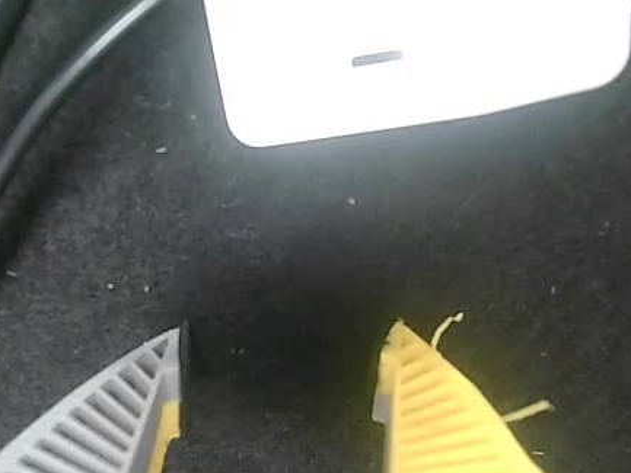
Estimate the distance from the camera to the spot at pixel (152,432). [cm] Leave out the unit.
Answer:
9.8
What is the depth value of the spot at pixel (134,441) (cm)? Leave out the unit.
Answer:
9.2
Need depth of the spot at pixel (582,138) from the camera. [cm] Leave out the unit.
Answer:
11.4
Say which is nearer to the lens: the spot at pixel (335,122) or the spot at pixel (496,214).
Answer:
spot at pixel (335,122)
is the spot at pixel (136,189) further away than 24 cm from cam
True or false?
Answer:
False.
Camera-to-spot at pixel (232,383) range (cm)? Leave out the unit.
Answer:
12.3
